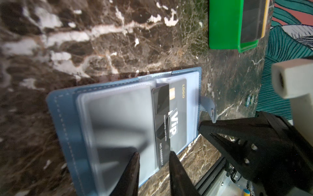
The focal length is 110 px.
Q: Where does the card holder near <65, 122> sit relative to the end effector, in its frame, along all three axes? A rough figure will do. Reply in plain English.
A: Head 5 cm to the left, 4 cm up and 1 cm back.
